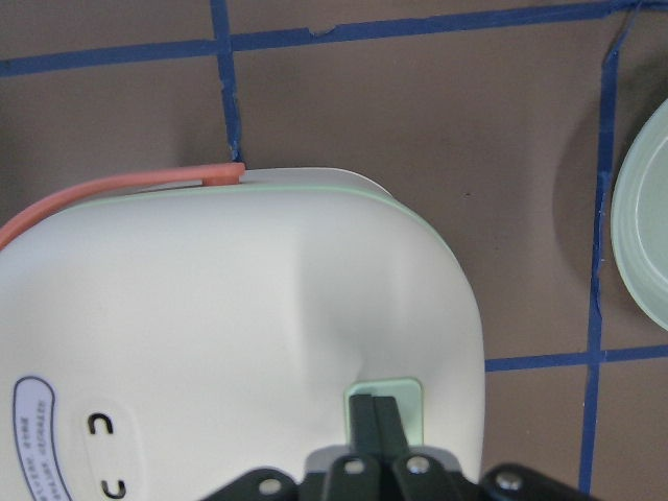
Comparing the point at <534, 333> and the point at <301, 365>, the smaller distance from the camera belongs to the point at <301, 365>.
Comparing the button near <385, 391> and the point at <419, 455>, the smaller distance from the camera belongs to the point at <419, 455>.
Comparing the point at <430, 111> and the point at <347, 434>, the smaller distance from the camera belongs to the point at <347, 434>.
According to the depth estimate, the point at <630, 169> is 303 mm from the camera.
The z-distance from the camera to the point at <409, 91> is 309 mm.
